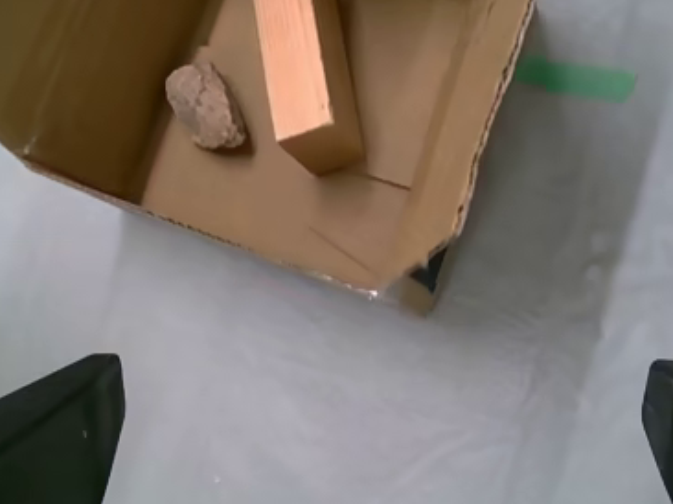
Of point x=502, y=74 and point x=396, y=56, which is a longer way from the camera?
point x=396, y=56
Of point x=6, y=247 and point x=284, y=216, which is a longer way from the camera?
point x=6, y=247
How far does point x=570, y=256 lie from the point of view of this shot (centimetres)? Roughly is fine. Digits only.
40
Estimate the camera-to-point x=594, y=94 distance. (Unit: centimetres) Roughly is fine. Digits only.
42
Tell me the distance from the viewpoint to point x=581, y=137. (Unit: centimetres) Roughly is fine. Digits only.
42
